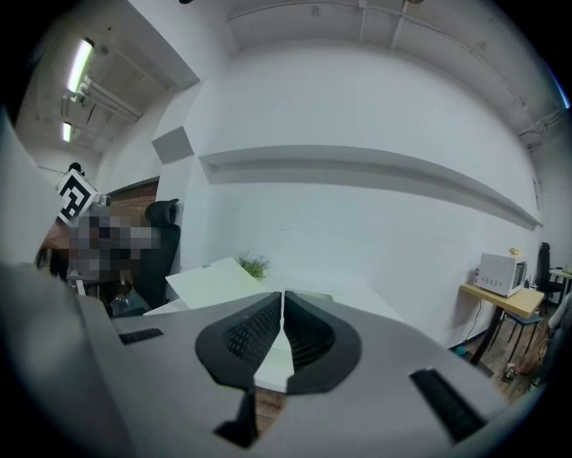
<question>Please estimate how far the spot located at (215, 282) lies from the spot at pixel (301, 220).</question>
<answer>Just about 54.3 centimetres.</answer>
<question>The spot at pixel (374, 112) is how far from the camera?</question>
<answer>About 57.3 centimetres.</answer>
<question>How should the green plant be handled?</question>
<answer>Gently, without crushing its leaves.</answer>
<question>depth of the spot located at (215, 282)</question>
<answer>Looks like 37.5 centimetres.</answer>
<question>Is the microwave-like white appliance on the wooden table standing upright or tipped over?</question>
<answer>It is standing upright on the table.</answer>
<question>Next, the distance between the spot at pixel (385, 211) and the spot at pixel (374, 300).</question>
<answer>roughly 49.5 centimetres</answer>
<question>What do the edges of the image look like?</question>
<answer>The corners are dark and the view is curved, as with a fisheye lens.</answer>
